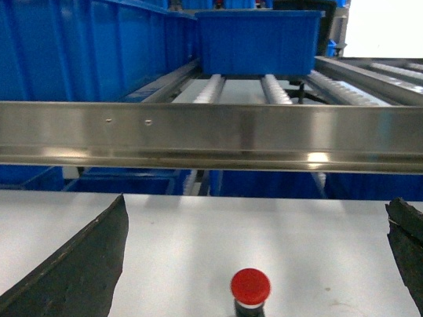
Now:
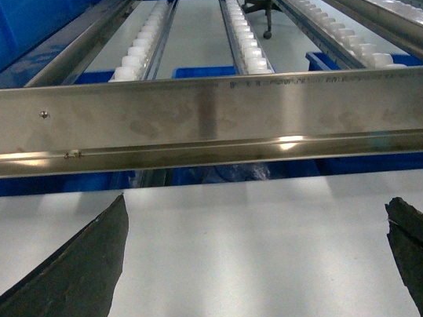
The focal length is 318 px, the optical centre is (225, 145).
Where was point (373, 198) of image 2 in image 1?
[379, 217]
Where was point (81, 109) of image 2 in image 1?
[171, 118]
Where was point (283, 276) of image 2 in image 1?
[302, 259]
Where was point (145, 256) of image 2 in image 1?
[195, 237]
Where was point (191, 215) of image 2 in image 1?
[231, 215]
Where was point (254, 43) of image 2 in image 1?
[287, 98]
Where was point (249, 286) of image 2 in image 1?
[275, 262]
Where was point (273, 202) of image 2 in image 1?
[296, 213]
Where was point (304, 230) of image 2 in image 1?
[320, 232]
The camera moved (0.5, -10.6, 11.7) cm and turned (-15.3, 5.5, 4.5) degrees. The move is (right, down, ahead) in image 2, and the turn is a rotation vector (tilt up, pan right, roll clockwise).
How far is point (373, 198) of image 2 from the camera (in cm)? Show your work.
Match in image 1: (379, 217)
Lens distortion: small
Corrected for the turn = (379, 217) rotated by (15.3, -5.5, -4.5) degrees = (342, 119)
Parallax in y = 119 - 198 = -79 px
Pixels from centre = 119 - 145 = -26 px
Depth = (focal length · move down - pixels from centre · move ahead) / parallax = (318 · (-10.6) - (-26) · 11.7) / (-79) = (-3370.8 - (-304.2)) / (-79) = -3066.6 / (-79) = 38.8 cm
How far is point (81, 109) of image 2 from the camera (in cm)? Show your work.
Match in image 1: (171, 118)
Lens distortion: small
Corrected for the turn = (171, 118) rotated by (15.3, -5.5, -4.5) degrees = (129, 33)
Parallax in y = 33 - 109 = -76 px
Pixels from centre = 33 - 145 = -112 px
Depth = (focal length · move down - pixels from centre · move ahead) / parallax = (318 · (-10.6) - (-112) · 11.7) / (-76) = (-3370.8 - (-1310.4)) / (-76) = -2060.4 / (-76) = 27.1 cm
